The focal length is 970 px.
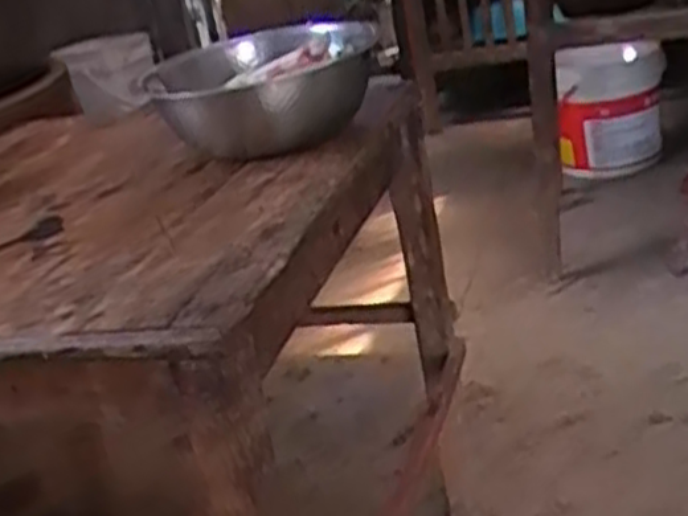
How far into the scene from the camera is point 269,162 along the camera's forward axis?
2.769ft

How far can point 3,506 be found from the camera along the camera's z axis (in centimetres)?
146.8

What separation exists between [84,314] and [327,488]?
0.829m

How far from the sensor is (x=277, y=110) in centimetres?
86.4

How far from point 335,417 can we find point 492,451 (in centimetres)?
31.5

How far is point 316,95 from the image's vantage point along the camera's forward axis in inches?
34.34

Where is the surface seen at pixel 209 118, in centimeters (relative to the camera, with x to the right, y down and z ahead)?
(-11.9, -12.4, 86.7)

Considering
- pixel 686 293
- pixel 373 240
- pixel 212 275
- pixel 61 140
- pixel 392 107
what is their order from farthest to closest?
pixel 373 240, pixel 686 293, pixel 61 140, pixel 392 107, pixel 212 275

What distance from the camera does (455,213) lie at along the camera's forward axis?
2.166m

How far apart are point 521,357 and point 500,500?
0.333 metres

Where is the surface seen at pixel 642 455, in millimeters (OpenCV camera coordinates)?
(416, 276, 1344)

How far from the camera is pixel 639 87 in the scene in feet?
6.989

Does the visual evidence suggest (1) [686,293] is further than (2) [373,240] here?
No

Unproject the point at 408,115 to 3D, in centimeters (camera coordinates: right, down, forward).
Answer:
(6.6, -14.5, 99.3)

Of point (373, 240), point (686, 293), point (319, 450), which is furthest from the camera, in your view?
point (373, 240)

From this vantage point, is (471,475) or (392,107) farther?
(471,475)

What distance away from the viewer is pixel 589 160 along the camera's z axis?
2.225m

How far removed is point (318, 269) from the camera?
0.760 meters

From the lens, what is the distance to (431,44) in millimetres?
2730

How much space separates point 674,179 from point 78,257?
1.321 meters

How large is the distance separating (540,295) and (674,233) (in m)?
0.265

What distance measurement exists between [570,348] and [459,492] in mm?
393
